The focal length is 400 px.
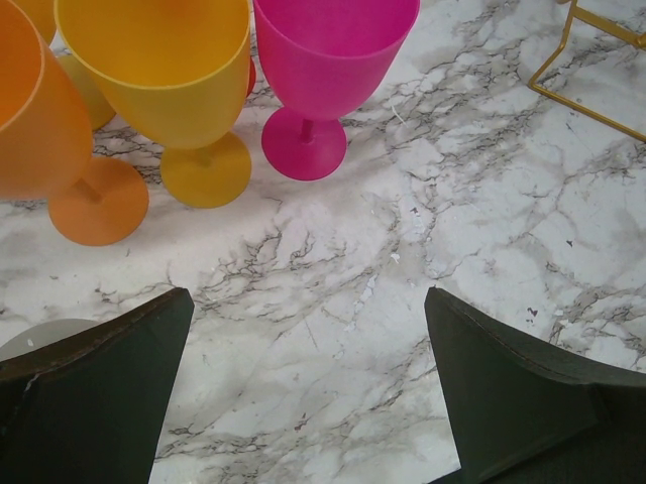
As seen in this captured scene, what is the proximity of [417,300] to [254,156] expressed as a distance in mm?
186

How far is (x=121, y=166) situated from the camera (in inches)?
12.69

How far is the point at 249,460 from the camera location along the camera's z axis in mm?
291

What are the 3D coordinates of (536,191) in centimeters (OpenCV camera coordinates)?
(20.1, -5.3, 37.6)

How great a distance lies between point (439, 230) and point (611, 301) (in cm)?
17.5

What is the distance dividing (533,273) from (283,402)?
0.25 meters

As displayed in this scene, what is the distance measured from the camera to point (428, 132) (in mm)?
372

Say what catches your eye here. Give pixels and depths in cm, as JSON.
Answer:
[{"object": "marble", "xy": [305, 294], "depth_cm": 32.3}]

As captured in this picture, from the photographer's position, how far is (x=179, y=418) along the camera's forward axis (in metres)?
0.29

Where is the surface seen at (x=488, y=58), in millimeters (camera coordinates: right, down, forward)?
(166, -193, 402)

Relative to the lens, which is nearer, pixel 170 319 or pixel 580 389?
pixel 580 389

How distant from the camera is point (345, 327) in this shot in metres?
0.32

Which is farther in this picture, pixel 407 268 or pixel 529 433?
pixel 407 268

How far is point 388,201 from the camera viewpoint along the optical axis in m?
0.35

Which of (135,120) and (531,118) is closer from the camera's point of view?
(135,120)

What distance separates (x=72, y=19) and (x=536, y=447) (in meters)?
0.24

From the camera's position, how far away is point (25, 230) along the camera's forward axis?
303 millimetres

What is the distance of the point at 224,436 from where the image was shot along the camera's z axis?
0.29 metres
